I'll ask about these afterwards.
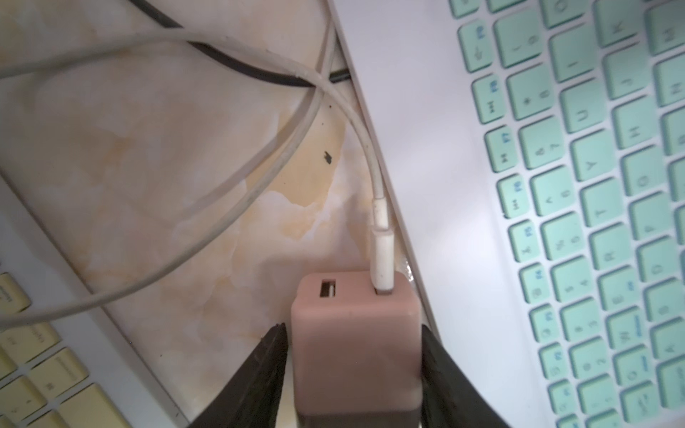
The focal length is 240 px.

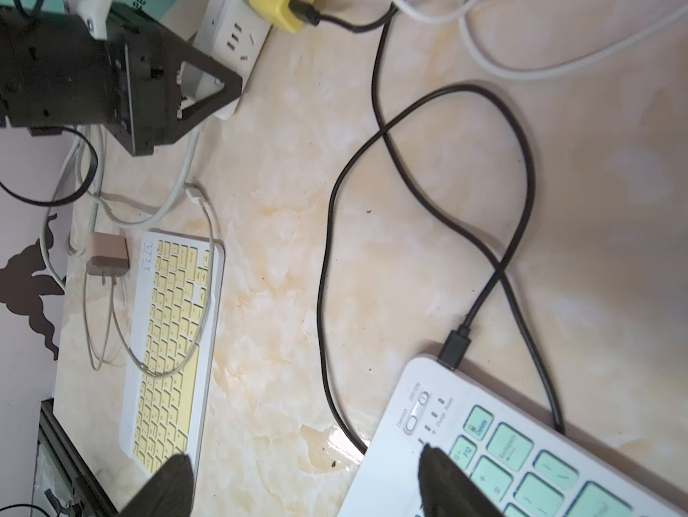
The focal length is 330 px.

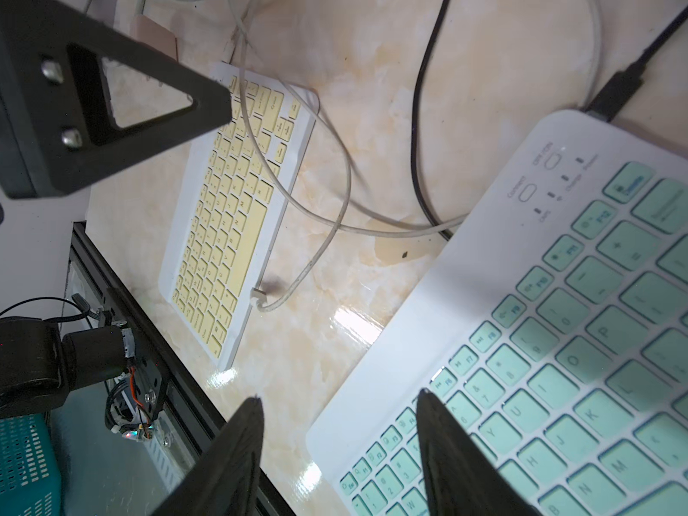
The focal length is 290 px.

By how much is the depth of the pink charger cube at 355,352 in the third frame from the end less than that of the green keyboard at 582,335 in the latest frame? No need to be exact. 56 mm.
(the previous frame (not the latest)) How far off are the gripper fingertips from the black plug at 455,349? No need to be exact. 109 mm.
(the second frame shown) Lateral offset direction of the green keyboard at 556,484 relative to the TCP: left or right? Right.
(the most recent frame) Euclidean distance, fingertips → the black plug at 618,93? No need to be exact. 162 mm.
